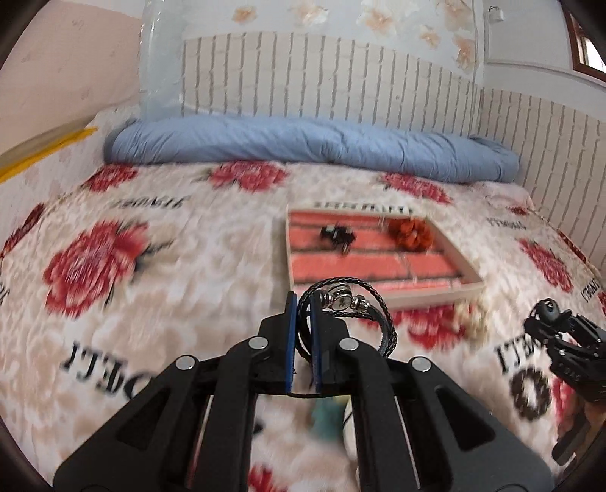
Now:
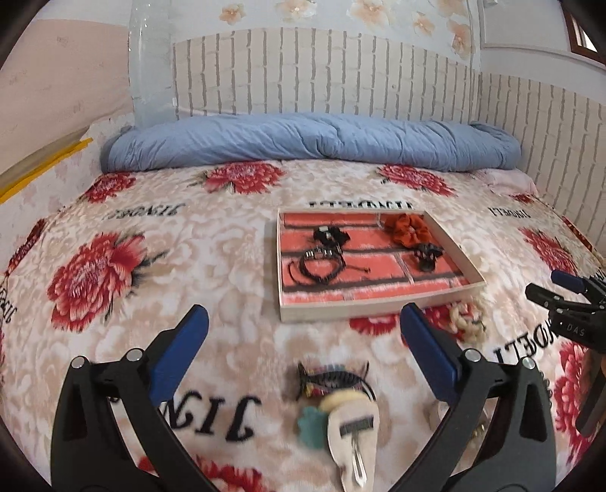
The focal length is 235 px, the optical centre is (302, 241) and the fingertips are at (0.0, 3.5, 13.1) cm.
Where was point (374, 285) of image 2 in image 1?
[380, 282]
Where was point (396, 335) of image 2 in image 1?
[403, 329]
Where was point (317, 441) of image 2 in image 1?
[331, 434]
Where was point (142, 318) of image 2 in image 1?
[145, 305]
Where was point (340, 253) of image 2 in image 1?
[347, 250]
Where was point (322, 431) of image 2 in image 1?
[337, 423]
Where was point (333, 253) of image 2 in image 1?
[340, 250]
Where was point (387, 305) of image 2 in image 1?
[393, 301]
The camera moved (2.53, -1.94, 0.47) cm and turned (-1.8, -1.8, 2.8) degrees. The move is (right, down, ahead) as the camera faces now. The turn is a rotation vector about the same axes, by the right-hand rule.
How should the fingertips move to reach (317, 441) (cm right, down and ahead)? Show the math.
Same point in image 1: (331, 434)
Lens distortion: too large to triangulate
Depth by eye ~ 15.2 cm
Right of the camera ~ 1.3 cm
Down from the camera ~ 17.9 cm
From the fingertips = (right, down, depth) - fingertips = (1.3, 17.9, 15.2) - (0.0, 3.5, 13.1) = (1.3, 14.4, 2.1) cm
Between the fingers? no
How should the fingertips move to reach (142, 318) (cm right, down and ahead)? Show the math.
Same point in image 1: (145, 305)
Lens distortion: too large to triangulate
Depth by eye ~ 25.8 cm
Right of the camera ~ -22.4 cm
Down from the camera ~ 10.8 cm
From the fingertips = (right, down, depth) - fingertips = (-22.4, 10.8, 25.8) - (0.0, 3.5, 13.1) = (-22.4, 7.3, 12.7) cm
Between the fingers? no
